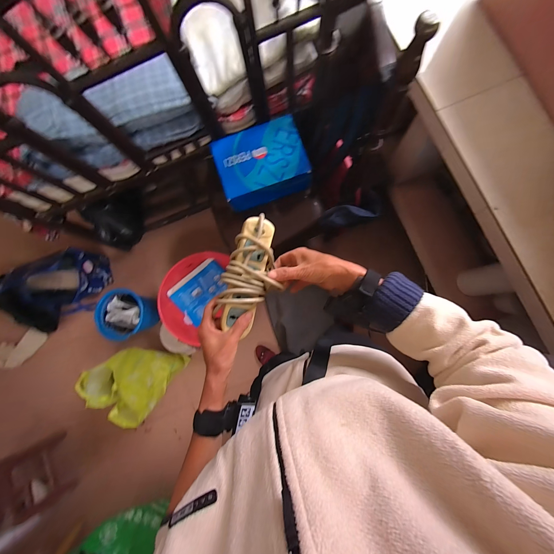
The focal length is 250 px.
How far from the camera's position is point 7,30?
45.3 centimetres

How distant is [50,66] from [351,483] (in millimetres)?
883

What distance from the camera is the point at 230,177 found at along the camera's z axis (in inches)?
34.41

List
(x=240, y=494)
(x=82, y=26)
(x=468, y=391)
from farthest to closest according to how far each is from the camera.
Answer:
(x=82, y=26)
(x=468, y=391)
(x=240, y=494)

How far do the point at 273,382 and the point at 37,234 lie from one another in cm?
113.1

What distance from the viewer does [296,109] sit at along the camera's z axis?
893mm

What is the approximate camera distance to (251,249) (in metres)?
0.415

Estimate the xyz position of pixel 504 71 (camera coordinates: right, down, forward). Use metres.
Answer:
(0.553, -0.498, 0.603)

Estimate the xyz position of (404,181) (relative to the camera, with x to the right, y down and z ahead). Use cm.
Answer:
(48.8, -36.8, 95.3)

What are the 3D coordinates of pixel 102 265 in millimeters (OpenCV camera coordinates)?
(-918, -62, 1304)

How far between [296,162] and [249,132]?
208 mm

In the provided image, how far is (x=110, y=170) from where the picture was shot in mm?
857

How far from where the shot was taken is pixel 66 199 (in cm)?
93.2

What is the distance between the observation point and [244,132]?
0.899 metres

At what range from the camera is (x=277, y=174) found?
86.8 cm

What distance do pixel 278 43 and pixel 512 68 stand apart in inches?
24.09

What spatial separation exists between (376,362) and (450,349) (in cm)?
14.1

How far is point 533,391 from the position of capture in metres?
0.230

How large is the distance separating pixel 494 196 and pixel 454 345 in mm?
505

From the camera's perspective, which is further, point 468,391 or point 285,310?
point 285,310

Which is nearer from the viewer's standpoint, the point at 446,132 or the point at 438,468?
the point at 438,468

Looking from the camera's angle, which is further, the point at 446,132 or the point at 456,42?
the point at 456,42

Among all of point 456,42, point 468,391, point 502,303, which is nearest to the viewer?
point 468,391
